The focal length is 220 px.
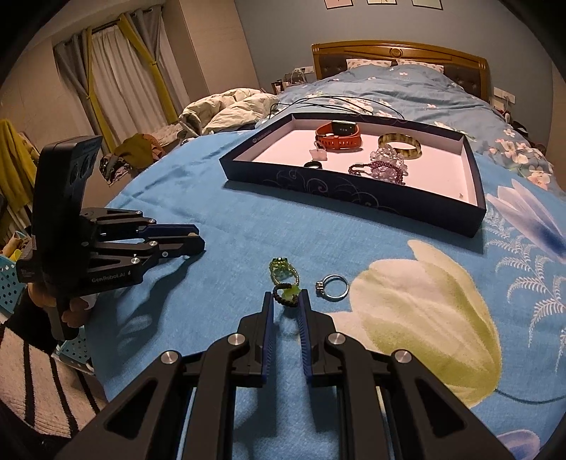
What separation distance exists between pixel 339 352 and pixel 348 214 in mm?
136

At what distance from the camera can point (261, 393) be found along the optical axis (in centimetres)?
10.2

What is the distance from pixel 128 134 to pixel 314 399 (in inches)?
107.51

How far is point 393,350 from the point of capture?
10.2 cm

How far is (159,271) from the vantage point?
0.613 ft

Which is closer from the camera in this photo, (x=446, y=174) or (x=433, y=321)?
(x=433, y=321)

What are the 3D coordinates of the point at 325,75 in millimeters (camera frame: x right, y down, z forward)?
(443, -1815, 1773)

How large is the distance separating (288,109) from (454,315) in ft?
2.411

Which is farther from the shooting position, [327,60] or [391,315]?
[327,60]

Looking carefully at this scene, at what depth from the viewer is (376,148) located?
254 mm

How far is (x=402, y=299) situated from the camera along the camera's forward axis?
0.121m

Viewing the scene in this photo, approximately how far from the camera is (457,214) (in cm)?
13.0

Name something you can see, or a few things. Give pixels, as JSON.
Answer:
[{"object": "green beaded ring", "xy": [281, 269]}, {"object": "silver ring", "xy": [334, 287]}, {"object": "dark beaded ring", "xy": [286, 295]}]

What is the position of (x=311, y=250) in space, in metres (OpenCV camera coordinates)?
(0.021, 0.004, 0.167)

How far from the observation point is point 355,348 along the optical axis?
72 millimetres

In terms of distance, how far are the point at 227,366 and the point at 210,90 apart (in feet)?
8.917

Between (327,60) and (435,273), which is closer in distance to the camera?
(435,273)
